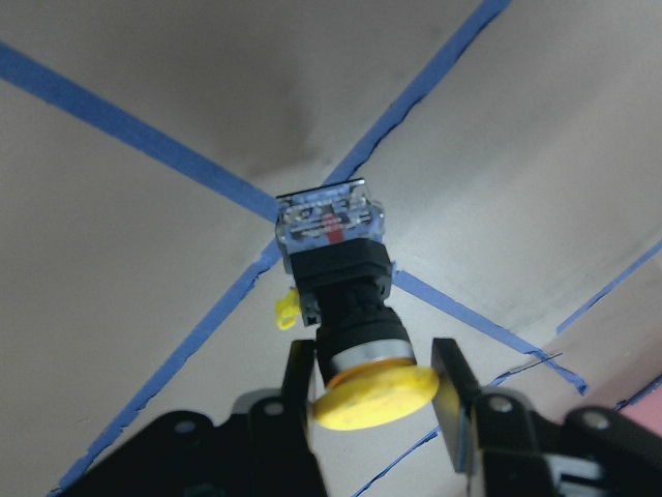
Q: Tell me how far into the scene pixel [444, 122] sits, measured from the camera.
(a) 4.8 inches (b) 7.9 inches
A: b
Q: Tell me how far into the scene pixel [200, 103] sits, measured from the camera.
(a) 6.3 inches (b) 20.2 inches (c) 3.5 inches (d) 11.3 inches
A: a
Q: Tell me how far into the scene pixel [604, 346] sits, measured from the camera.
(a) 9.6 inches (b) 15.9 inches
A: b
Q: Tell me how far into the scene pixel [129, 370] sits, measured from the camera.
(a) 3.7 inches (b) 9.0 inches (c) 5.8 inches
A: b
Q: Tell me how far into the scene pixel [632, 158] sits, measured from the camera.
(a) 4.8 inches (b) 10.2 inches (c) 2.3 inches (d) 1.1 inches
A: b
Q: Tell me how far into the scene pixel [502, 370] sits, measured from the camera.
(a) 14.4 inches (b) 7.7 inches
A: a
